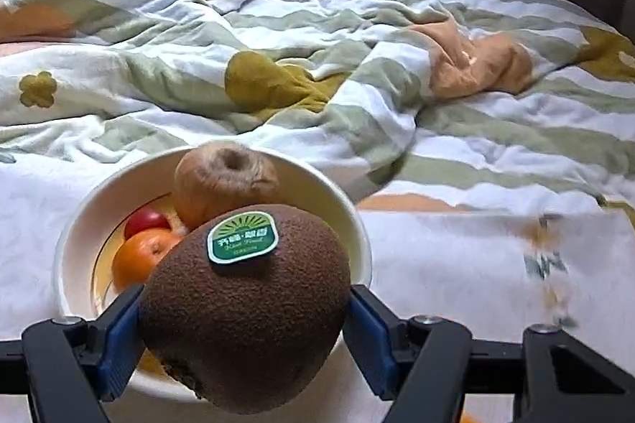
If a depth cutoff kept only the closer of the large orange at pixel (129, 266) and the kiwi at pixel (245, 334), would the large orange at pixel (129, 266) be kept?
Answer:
no
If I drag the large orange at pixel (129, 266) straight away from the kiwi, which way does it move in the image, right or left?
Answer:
left
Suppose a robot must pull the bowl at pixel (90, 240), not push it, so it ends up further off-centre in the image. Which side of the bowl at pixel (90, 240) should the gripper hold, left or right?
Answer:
left
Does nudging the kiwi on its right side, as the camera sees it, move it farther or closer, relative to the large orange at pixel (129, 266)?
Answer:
closer
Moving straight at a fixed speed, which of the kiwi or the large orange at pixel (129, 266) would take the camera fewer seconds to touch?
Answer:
the kiwi
